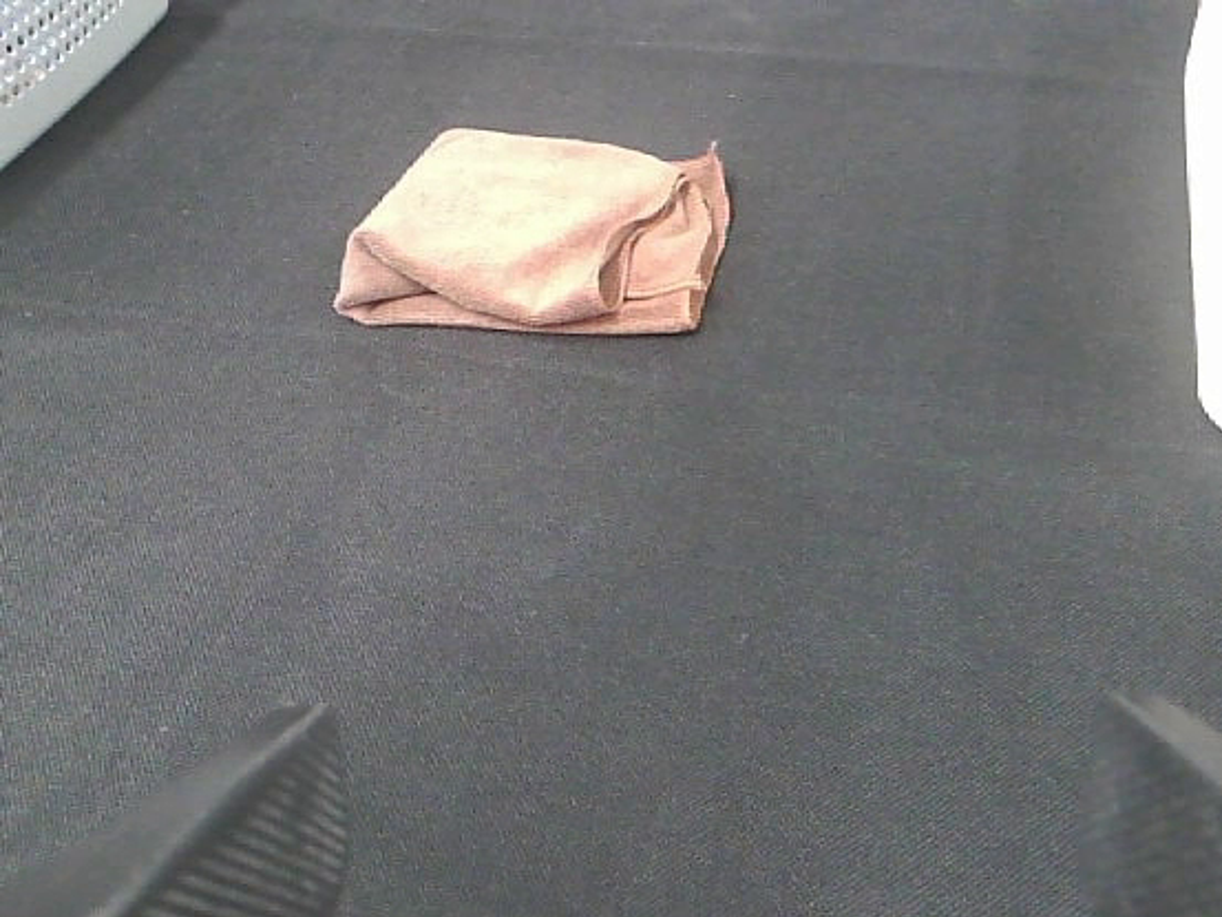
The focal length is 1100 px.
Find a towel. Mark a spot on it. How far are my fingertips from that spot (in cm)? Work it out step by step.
Where the fingertips would meet: pixel (709, 779), depth ≈ 12.0 cm
Towel: pixel (513, 233), depth ≈ 53.7 cm
Forward = object depth - fingertip depth = 53.7 - 12.0 = 41.7 cm
Right of the fingertips ≈ -9.4 cm
Down from the fingertips ≈ -15.7 cm
Straight-line distance = √(forward² + right² + down²) = √(41.7² + (-9.4)² + (-15.7)²) = 45.5 cm
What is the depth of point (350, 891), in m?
0.369
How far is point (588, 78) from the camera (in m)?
0.673
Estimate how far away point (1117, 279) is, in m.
0.534
